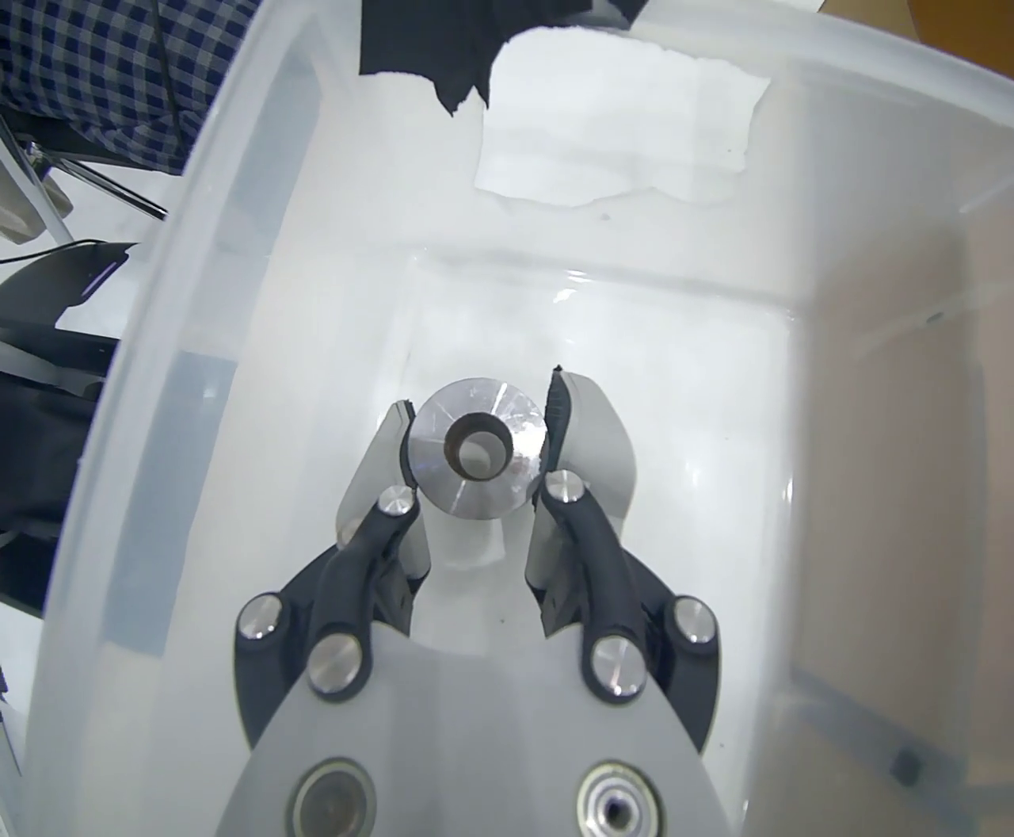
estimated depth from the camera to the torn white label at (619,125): 98 millimetres.
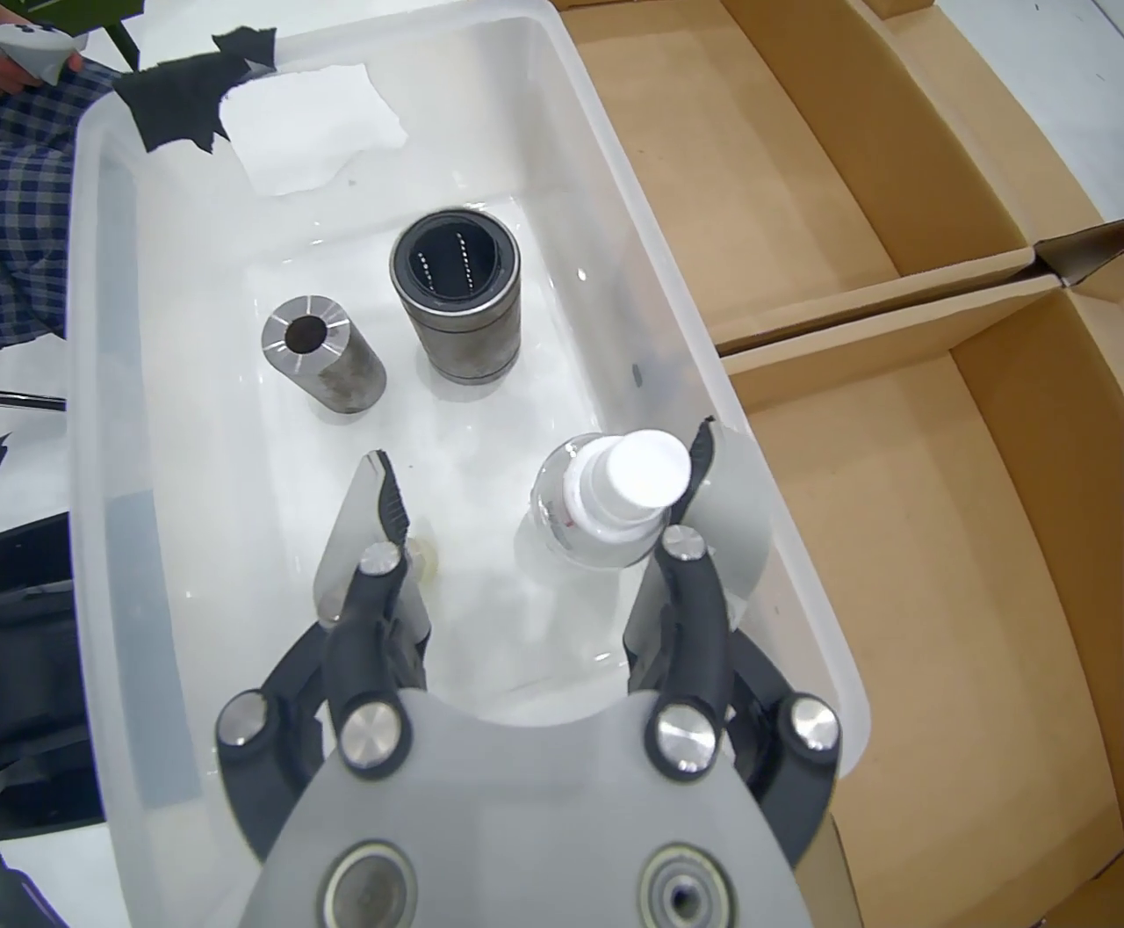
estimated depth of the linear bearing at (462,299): 163 millimetres.
